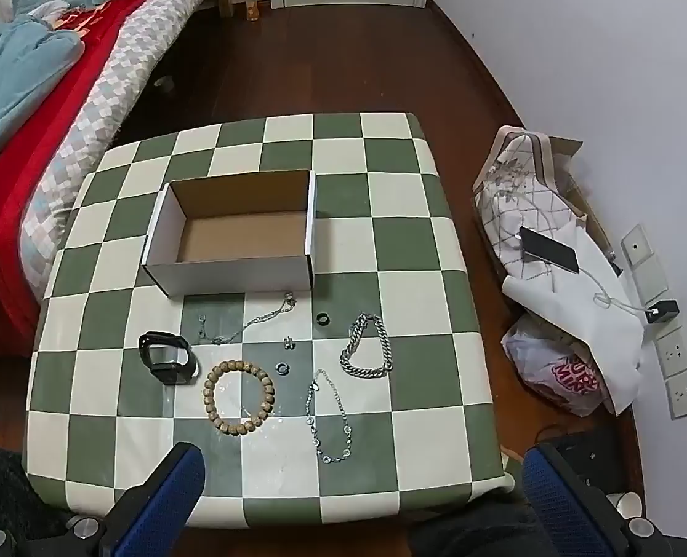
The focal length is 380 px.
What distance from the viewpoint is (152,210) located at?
48.8 centimetres

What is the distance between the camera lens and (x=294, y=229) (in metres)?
0.463

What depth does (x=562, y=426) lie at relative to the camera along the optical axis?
74.6 centimetres

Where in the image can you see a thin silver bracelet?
[327,414]

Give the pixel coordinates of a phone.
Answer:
(548,251)

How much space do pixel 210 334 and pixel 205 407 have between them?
0.083 metres

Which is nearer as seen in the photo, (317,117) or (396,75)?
(317,117)

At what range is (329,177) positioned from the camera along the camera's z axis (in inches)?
20.10

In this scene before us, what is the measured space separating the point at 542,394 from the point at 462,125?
999mm

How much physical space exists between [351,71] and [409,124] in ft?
3.566

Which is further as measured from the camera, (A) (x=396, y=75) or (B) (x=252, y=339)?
(A) (x=396, y=75)

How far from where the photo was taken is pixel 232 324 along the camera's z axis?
0.403m

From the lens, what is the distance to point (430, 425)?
1.149ft

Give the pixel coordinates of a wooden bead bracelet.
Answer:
(239, 396)

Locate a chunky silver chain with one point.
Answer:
(367, 344)

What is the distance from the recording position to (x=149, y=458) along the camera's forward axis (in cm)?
32.6

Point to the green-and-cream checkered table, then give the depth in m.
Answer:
(416, 313), 0.412 m

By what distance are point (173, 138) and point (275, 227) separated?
29.0 cm

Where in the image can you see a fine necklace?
[259,319]

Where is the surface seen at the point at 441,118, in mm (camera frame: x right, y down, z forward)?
(351, -610, 1302)

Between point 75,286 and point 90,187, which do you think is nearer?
point 75,286

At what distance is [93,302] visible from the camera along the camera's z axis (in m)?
0.416

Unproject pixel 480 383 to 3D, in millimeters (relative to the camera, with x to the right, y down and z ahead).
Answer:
(145, 108, 372)
